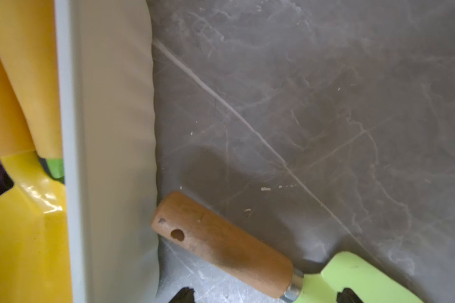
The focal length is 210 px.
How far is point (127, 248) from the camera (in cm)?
10.8
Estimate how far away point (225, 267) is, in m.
0.117
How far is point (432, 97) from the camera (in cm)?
12.3
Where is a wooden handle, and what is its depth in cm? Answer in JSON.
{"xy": [184, 222], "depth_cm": 10.8}
